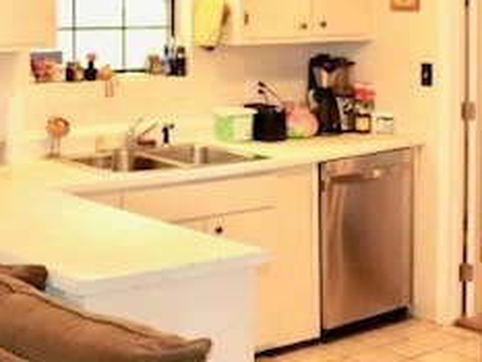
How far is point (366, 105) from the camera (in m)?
5.715
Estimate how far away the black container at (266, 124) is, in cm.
535.5
